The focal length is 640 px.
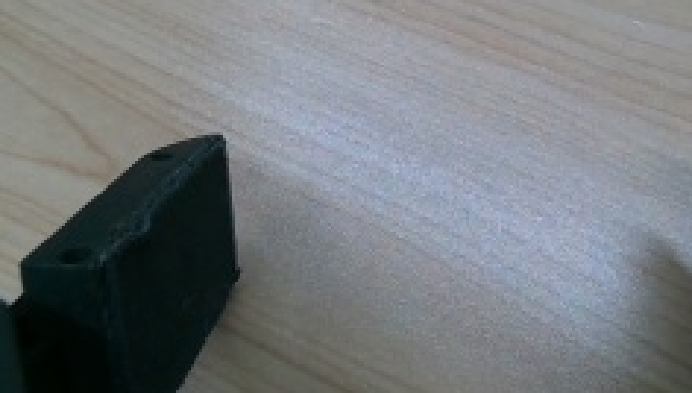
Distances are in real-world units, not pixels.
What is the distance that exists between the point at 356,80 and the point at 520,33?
35 mm

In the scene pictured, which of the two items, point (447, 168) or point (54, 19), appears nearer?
point (447, 168)

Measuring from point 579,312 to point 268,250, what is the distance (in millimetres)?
52

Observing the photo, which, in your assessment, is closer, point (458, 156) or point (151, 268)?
point (151, 268)

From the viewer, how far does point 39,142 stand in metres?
0.121

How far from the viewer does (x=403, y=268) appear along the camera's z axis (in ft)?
0.348

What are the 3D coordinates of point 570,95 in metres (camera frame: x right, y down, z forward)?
(0.043, -0.019, 0.117)

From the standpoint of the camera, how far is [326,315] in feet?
0.341

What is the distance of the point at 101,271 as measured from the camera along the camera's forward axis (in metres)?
0.065

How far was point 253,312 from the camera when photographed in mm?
105

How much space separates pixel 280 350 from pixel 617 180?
6.4 cm

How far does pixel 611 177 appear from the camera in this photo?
0.109 m

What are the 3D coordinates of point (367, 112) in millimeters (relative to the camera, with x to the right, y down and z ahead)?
(4, -16, 119)

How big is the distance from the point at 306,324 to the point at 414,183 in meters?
0.030

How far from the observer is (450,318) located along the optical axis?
0.335 feet

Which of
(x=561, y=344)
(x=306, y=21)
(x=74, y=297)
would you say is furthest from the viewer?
(x=306, y=21)

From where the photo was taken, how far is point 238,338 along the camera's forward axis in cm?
10.4

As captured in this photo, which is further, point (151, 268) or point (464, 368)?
point (464, 368)

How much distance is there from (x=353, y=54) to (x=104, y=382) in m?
0.077

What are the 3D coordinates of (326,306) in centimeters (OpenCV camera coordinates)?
(-0.3, 1.7, 10.5)

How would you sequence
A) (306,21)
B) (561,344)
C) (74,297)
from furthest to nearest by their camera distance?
1. (306,21)
2. (561,344)
3. (74,297)

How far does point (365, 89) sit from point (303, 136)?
0.049 ft

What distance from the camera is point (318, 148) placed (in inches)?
4.58
